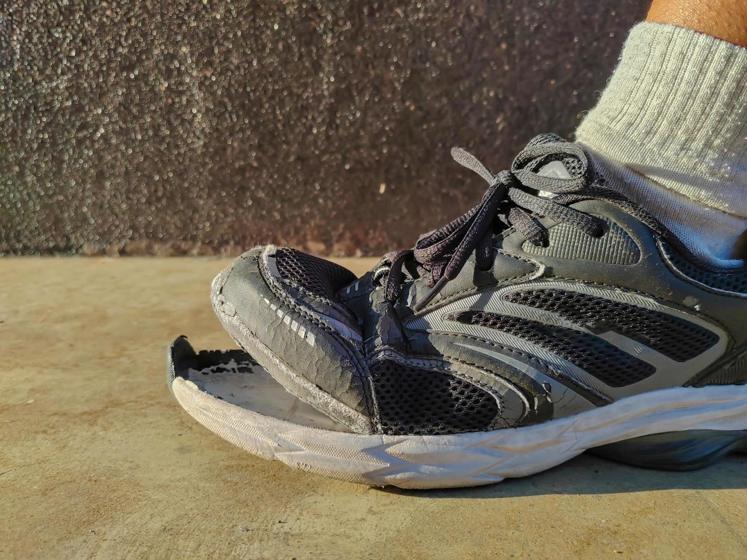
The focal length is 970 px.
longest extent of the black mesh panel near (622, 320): 2.9 in.
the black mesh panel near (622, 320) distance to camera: 13.3 in.
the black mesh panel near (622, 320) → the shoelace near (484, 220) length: 2.4 in.
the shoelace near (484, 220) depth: 13.9 in.
